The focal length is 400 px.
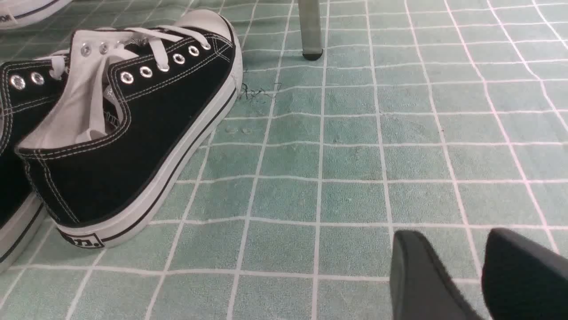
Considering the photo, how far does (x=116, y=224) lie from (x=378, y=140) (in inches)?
7.95

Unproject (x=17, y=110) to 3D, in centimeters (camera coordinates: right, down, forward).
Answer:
(-17.6, -3.6, 25.9)

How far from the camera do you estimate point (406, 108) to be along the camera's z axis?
35.0 cm

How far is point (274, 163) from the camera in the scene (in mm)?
321

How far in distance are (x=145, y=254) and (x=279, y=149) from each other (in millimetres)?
130

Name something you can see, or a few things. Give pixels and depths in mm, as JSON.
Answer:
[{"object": "floor", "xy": [345, 155], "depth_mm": 317}]

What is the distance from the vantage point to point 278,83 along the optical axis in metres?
0.408

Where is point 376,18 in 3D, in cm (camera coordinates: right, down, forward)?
(10.1, -17.8, 48.3)

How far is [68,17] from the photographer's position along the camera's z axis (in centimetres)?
65.2

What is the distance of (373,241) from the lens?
255 millimetres

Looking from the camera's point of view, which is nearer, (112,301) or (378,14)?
(112,301)

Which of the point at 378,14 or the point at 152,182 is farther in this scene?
the point at 378,14

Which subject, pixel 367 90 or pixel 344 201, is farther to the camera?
pixel 367 90

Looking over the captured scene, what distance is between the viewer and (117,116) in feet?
0.893

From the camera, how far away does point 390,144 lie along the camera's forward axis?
320 mm

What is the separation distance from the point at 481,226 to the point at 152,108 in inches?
9.06

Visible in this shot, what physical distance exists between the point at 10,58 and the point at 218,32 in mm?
394

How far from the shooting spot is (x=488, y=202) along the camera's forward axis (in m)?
0.265
